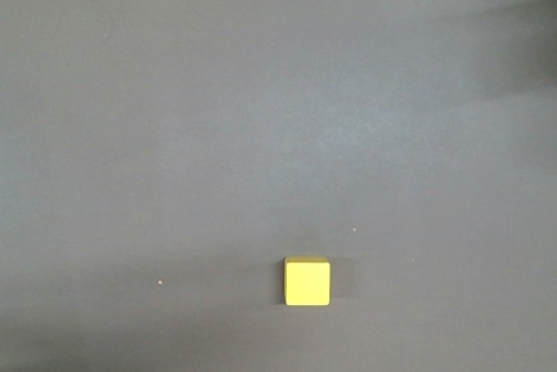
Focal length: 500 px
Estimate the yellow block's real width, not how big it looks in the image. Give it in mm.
52 mm
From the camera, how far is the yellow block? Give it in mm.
572 mm
